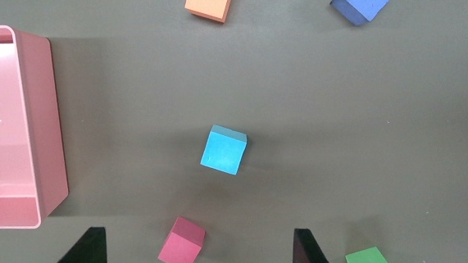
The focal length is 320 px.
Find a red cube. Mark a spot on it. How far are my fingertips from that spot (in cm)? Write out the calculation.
Where the fingertips would meet: pixel (201, 235), depth ~ 16.4 cm
Red cube: pixel (182, 244), depth ~ 54.3 cm
Ahead = object depth - fingertip depth = 54.3 - 16.4 = 37.9 cm
Right of the fingertips ~ -5.7 cm
Down from the fingertips ~ 15.8 cm
Distance = sqrt(ahead**2 + right**2 + down**2) = sqrt(37.9**2 + (-5.7)**2 + 15.8**2) = 41.5 cm
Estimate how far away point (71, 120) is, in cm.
58.3
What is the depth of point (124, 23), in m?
0.552
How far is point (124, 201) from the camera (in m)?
0.601
